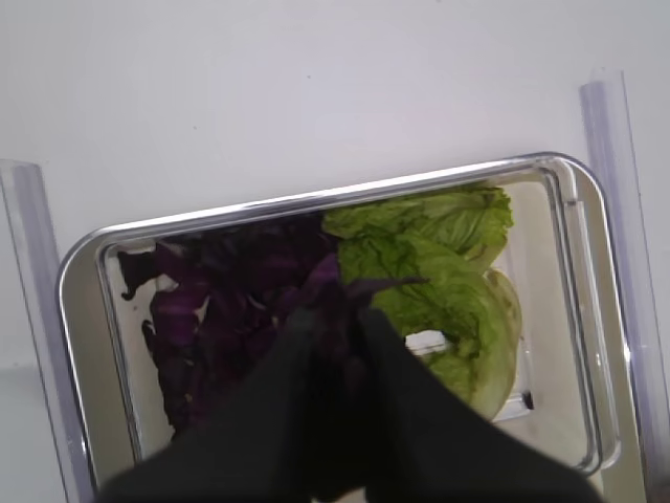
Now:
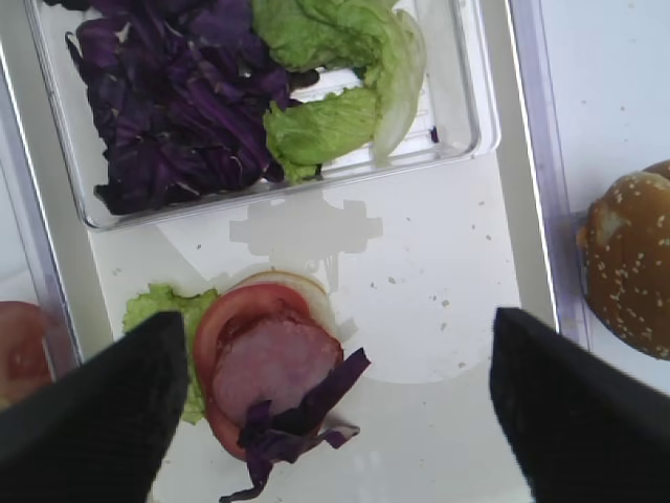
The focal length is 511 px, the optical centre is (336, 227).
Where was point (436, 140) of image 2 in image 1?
[530, 407]
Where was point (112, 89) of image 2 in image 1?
[188, 373]
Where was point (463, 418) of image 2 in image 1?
out of view
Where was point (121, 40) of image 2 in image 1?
[201, 318]
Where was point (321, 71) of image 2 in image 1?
[409, 335]
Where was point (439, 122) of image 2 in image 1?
[534, 387]
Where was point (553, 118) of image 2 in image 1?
[654, 383]
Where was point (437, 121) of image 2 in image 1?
[531, 385]
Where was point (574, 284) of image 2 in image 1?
out of view
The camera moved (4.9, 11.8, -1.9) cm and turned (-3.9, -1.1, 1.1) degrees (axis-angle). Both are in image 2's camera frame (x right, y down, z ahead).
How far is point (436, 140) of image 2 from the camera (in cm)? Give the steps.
Match in image 1: (530, 407)
Lens distortion: small
Without the rotation = (530, 407) rotated by (3.9, 1.1, -1.1) degrees = (540, 366)
Disparity in y = 366 - 140 = 226 px
Pixels from centre = 366 - 227 = 139 px
Depth = (focal length · move down - pixels from centre · move ahead) / disparity = (511 · 11.8 - 139 · (-1.9)) / 226 = (6029.8 - (-264.1)) / 226 = 6293.9 / 226 = 27.8 cm
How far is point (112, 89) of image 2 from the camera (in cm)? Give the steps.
Match in image 1: (188, 373)
Lens distortion: small
Without the rotation = (188, 373) rotated by (3.9, 1.1, -1.1) degrees = (203, 338)
Disparity in y = 338 - 89 = 249 px
Pixels from centre = 338 - 227 = 111 px
Depth = (focal length · move down - pixels from centre · move ahead) / disparity = (511 · 11.8 - 111 · (-1.9)) / 249 = (6029.8 - (-210.9)) / 249 = 6240.7 / 249 = 25.1 cm
